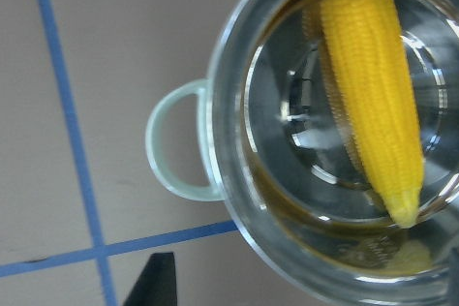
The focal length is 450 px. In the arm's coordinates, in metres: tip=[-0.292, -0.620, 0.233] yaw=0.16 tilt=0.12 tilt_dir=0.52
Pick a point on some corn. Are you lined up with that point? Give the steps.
Corn: at (360, 24)
Where the gripper would land: (264, 159)
Gap right in the image ≈ 0.059 m
Gap up in the image ≈ 0.098 m
Image right, in the arm's axes = (cos(yaw), sin(yaw)) = (cos(0.16), sin(0.16)) = (0.987, 0.159)
Image up, in the arm's axes = (-sin(yaw), cos(yaw)) = (-0.159, 0.987)
Move = gap right × image right + gap up × image up = 0.059 × (0.987, 0.159) + 0.098 × (-0.159, 0.987) = (0.043, 0.106) m
New position = tip + move = (-0.292, -0.620) + (0.043, 0.106) = (-0.249, -0.514) m
Distance to move = √(0.043² + 0.106²) = 0.114 m
Lined up (within 0.02 m)? 0.114 ≥ 0.02, so no
